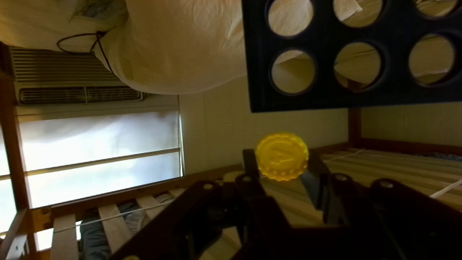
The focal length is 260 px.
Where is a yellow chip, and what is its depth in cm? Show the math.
Position in the image: (281, 152)
Opposite edges: (256, 156), (308, 156)
Size in pixels = 308 - 256 = 52 px
Physical size ~ 3.0 cm
Depth = focal length * physical size / size in pixels = 260 * 3.0 / 52 = 15.0 cm
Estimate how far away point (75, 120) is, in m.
1.054
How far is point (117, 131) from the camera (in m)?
1.138
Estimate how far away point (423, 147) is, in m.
1.604
